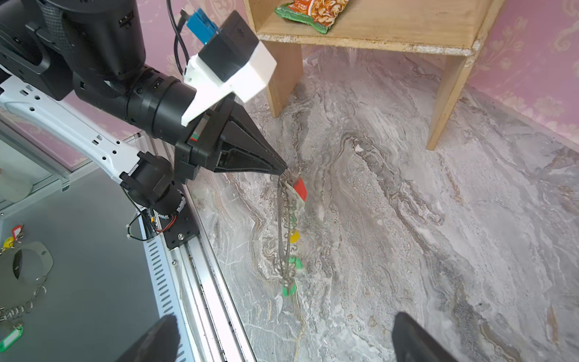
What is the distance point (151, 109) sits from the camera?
22.3 centimetres

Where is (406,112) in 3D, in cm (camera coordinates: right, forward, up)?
(28.7, 61.7, 15.7)

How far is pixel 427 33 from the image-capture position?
41.0cm

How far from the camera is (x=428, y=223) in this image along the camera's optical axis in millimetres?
464

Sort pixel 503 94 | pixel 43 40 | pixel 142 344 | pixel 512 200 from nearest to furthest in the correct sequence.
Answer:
pixel 142 344
pixel 43 40
pixel 512 200
pixel 503 94

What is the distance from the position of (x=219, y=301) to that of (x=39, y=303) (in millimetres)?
396

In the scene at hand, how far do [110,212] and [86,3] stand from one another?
1.848 ft

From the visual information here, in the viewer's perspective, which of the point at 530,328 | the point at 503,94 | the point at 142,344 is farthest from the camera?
the point at 503,94

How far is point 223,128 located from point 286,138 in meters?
0.411

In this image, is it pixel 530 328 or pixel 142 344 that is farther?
pixel 530 328

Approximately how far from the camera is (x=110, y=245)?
0.538 m

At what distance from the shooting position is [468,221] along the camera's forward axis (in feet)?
1.495

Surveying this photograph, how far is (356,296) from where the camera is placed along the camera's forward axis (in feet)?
1.359

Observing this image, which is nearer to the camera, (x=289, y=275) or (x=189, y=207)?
(x=289, y=275)

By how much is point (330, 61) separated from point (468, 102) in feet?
1.261

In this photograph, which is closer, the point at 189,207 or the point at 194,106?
the point at 194,106

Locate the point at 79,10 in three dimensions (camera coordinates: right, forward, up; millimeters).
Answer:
(-132, 151, 99)

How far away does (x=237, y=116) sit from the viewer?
0.786 feet

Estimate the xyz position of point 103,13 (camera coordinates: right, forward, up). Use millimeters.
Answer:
(-121, 157, 101)

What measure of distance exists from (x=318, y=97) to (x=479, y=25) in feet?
1.254

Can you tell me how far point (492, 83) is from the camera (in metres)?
0.606

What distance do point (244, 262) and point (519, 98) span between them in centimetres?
69.4

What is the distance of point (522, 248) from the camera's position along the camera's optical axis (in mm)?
420
